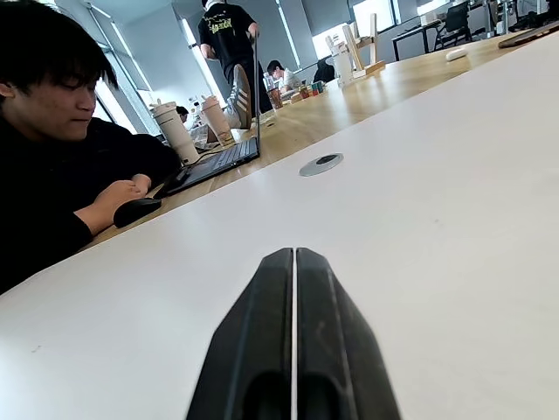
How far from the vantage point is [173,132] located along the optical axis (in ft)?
2.902

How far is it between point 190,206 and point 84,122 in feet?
1.341

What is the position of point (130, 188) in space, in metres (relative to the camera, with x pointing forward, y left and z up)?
(0.633, 0.371, 0.095)

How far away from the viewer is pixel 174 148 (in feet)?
2.971

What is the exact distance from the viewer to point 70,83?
0.536 metres

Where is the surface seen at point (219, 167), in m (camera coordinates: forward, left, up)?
(0.604, 0.152, 0.139)

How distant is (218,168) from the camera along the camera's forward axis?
1.973 feet

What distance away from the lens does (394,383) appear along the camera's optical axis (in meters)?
0.096

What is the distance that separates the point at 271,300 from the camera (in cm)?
6.7

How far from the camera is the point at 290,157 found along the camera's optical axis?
412mm

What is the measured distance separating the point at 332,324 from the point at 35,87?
737 mm

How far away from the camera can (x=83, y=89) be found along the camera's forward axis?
1.832 ft

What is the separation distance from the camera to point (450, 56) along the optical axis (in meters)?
0.601

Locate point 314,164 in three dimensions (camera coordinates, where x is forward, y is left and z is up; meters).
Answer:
(0.338, -0.036, 0.082)
